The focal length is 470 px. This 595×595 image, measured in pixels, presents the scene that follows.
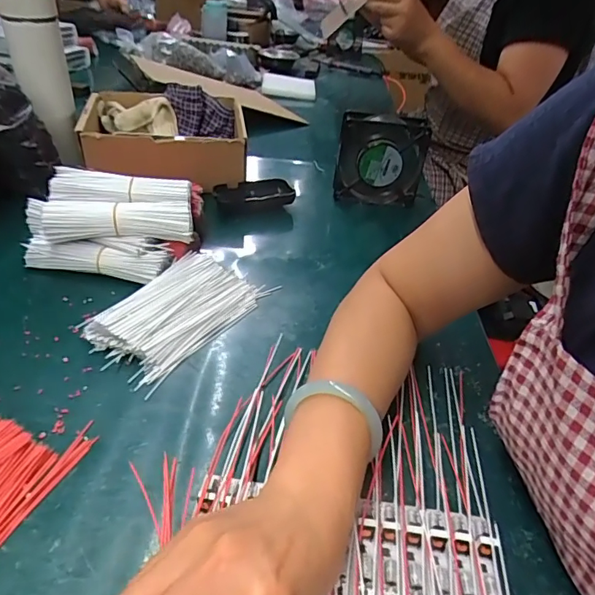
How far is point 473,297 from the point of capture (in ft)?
1.212

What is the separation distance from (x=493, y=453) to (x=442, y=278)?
0.140 metres

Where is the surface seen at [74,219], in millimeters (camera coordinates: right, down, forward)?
(-228, -79, 484)

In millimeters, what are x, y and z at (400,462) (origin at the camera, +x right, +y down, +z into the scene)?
(76, 122, 350)

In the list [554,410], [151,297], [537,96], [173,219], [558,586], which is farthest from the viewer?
[537,96]

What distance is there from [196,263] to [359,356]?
228 millimetres

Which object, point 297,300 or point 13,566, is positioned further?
point 297,300

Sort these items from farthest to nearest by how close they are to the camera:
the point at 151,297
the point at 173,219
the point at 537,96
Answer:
1. the point at 537,96
2. the point at 173,219
3. the point at 151,297

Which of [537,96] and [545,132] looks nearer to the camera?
[545,132]

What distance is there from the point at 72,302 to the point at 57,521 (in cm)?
23.4

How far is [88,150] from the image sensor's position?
0.632 m

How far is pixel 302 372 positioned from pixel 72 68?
118.5 centimetres

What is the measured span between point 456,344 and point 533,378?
0.593ft

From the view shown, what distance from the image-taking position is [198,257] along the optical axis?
1.684 feet

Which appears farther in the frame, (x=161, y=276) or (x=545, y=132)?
(x=161, y=276)

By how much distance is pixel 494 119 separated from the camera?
101.0 cm

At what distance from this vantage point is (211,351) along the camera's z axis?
0.433 m

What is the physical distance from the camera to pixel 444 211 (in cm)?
37.1

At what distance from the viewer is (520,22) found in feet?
2.786

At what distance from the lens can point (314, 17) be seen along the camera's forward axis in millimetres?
2196

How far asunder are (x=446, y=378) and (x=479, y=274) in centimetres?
11.6

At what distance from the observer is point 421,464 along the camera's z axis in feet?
1.150

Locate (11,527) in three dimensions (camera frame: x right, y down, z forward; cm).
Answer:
(-17.6, 14.2, 29.1)
